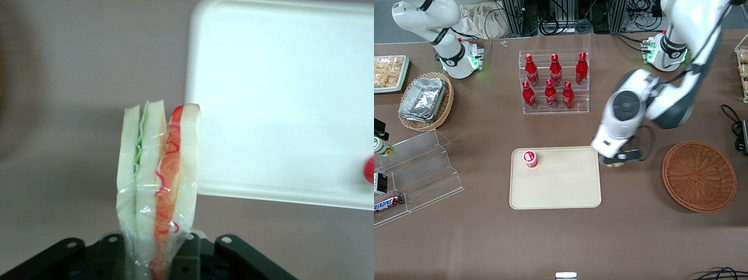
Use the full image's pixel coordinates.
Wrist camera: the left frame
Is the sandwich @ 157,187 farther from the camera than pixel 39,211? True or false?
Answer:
false
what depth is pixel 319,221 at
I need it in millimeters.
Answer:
~350 mm
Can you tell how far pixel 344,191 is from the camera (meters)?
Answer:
~0.335 m
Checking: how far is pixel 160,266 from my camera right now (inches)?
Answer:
~4.5 in
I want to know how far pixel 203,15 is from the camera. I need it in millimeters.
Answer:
~289 mm
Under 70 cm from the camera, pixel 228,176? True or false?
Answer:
true
